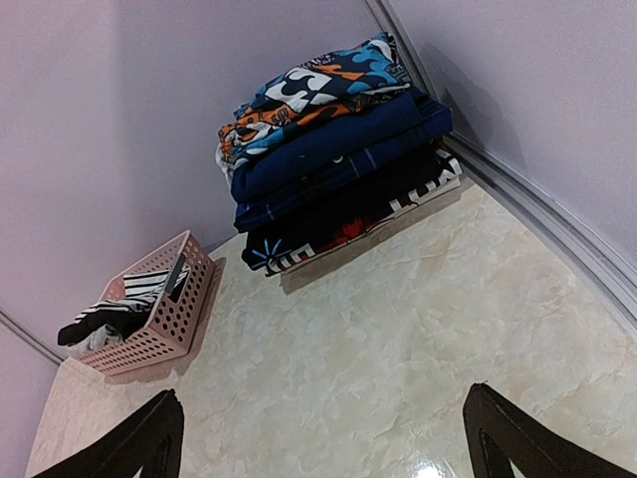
farther item, pixel (x=524, y=431) vs pixel (x=147, y=324) = Pixel (x=147, y=324)
pixel (x=521, y=363) distance from viewpoint = 8.3 inches
nearest pick (pixel (x=333, y=349), pixel (x=491, y=301)) = Pixel (x=491, y=301)
sensor-to-pixel (x=541, y=181) distance = 13.2 inches
pixel (x=491, y=301) → pixel (x=521, y=363) length = 2.6 inches
pixel (x=393, y=142) camera range = 13.8 inches
